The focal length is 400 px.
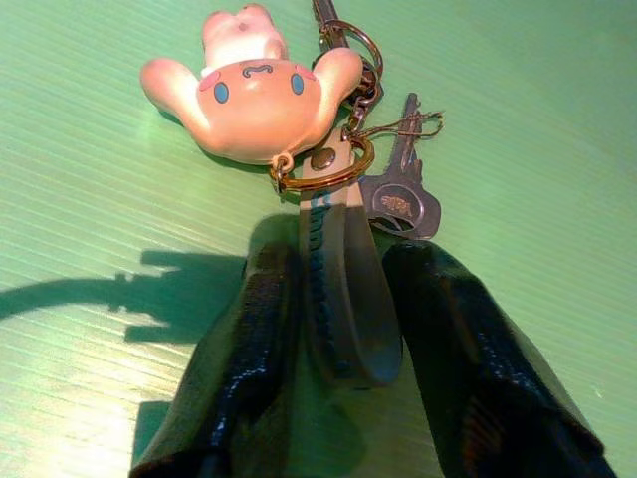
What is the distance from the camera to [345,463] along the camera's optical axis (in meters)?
0.086

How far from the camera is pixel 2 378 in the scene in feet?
0.268

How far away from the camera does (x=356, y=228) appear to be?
0.305ft

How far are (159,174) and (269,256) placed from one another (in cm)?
4.5

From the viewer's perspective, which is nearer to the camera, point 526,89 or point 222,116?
point 222,116

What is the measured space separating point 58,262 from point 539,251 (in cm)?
13.2

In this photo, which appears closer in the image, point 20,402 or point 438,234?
point 20,402

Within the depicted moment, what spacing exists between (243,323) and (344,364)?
0.102ft

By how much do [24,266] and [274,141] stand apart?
0.064 m

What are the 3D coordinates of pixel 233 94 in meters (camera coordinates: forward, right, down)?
(0.091, -0.020, -0.032)

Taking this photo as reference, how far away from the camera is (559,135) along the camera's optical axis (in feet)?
0.473

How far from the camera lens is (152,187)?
10.4 centimetres

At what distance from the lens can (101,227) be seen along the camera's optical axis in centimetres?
9.8

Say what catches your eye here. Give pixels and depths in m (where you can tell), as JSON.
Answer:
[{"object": "silver key", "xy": [400, 194], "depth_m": 0.108}, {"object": "brass ring", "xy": [320, 179]}, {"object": "dark leather strap", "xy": [333, 289], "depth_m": 0.084}, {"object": "pink-white rabbit-like charm", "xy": [250, 95], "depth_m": 0.091}]

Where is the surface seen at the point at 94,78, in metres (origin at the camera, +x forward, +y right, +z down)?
(0.110, -0.062, -0.043)

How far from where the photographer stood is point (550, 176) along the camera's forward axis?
136 millimetres

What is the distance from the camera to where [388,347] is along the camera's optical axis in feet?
0.278

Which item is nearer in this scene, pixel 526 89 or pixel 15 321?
pixel 15 321
